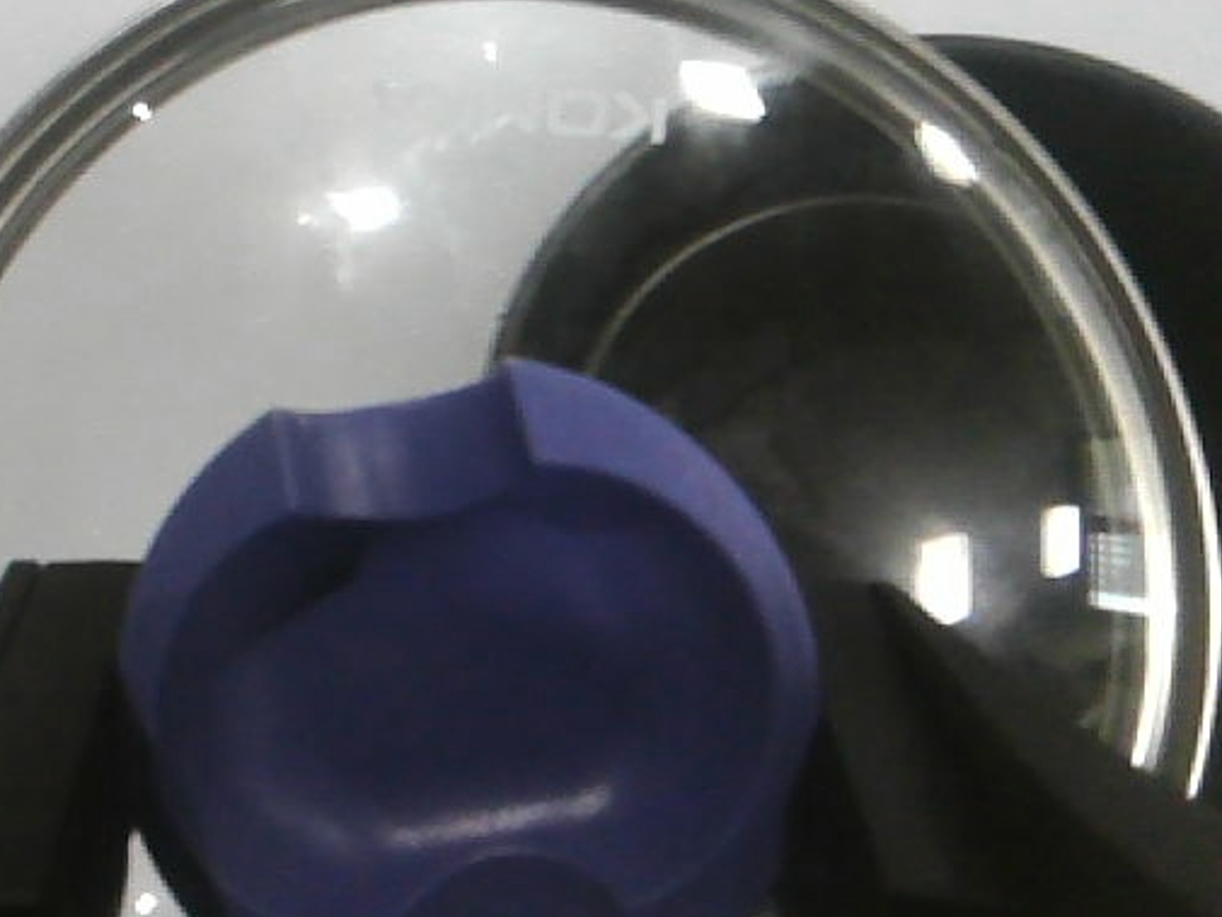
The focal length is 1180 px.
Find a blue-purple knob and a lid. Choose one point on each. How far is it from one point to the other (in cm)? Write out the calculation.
Blue-purple knob: at (468, 654), depth ≈ 9.0 cm
Lid: at (414, 148), depth ≈ 30.3 cm
Difference in the image plane ≈ 8.1 cm
Depth difference = 30.3 − 9.0 = 21.3 cm
Total distance = √(difference in the image plane² + depth difference²) = √(8.1² + 21.3²) = 22.8 cm
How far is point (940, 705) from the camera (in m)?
0.089
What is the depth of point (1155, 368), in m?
0.177
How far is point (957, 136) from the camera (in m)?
0.182
